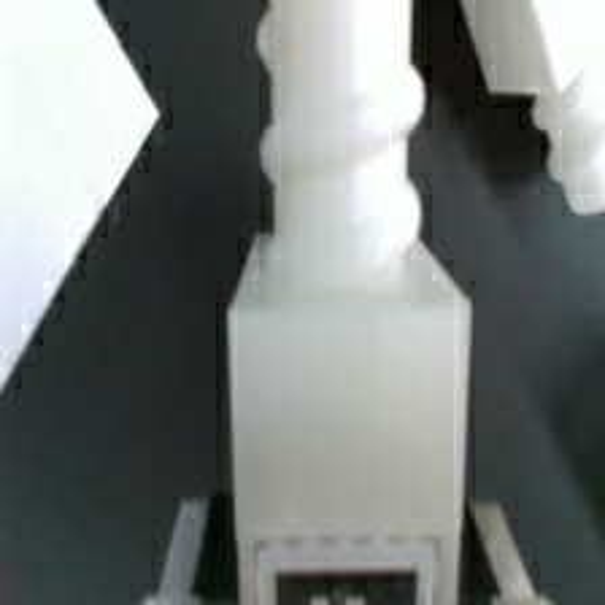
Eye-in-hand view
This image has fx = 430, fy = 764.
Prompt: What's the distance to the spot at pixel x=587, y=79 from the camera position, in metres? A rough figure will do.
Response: 0.10 metres.

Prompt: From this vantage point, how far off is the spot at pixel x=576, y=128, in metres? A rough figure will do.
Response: 0.10 metres.

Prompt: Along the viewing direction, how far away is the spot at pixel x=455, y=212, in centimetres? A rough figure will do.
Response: 13 centimetres.

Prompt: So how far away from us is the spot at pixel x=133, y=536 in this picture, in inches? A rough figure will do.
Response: 5 inches.

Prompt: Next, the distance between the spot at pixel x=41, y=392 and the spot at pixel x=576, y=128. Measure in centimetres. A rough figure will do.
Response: 14 centimetres.

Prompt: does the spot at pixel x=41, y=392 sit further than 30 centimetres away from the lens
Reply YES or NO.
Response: NO.

